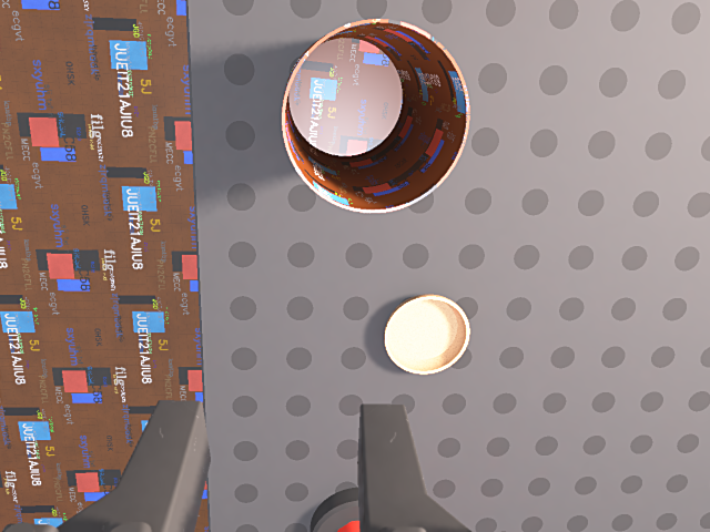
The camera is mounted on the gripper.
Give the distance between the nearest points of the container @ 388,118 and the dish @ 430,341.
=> 118 millimeters
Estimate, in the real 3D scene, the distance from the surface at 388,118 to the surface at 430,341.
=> 185 millimeters
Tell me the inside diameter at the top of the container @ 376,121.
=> 85 millimeters
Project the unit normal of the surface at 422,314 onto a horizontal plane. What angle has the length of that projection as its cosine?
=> 90°
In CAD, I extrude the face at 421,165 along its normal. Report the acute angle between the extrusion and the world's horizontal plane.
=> 0°
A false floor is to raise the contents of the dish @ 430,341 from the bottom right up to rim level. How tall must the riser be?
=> 13 millimeters
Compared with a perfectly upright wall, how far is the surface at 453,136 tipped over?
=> 0°
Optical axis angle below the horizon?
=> 69°
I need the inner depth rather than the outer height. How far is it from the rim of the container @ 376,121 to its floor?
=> 151 millimeters
